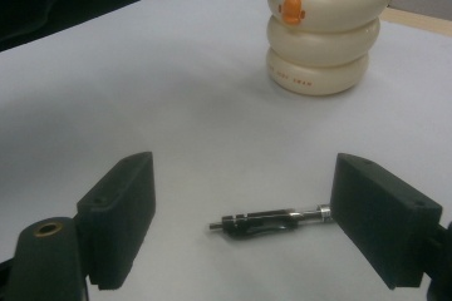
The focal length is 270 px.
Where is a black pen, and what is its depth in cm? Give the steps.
Pixel: (246, 225)
Opposite edges: (269, 210), (271, 230)
Span in the image = sqrt((271 - 269)^2 + (230 - 210)^2) = 20 px
Real span ≈ 1.3 cm
Depth = focal length * real span / span in the image = 270 * 1.3 / 20 = 17.6 cm
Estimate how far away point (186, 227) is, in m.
0.194
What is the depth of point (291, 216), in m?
0.181
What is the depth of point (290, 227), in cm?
18.2
